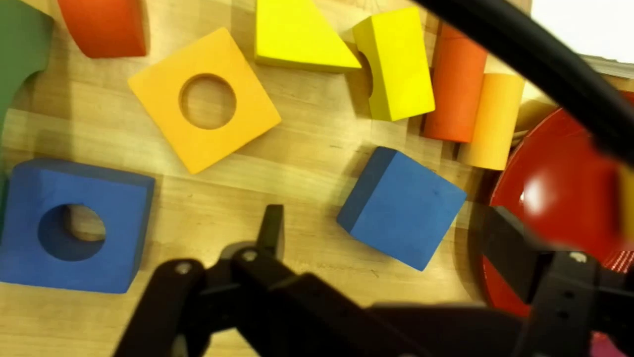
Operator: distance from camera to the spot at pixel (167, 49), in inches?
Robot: 10.2 in.
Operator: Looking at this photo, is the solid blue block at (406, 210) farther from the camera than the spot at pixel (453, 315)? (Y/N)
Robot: Y.
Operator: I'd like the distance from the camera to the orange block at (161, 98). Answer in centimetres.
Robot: 24.1 cm.
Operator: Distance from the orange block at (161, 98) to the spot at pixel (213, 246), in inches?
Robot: 4.8 in.
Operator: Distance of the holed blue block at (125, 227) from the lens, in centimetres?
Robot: 23.7 cm.
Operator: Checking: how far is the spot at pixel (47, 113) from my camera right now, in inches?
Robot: 9.8 in.
